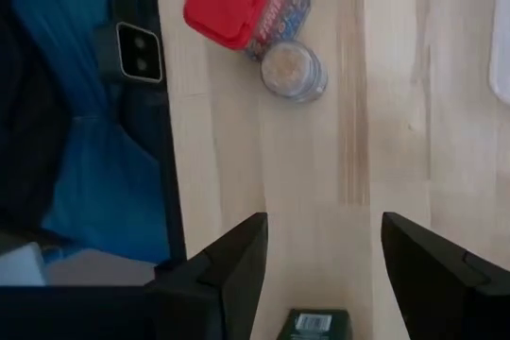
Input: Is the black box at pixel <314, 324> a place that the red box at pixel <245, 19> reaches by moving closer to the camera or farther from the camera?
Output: farther
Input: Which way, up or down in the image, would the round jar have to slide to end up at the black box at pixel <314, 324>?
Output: down
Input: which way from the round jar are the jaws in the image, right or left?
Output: right
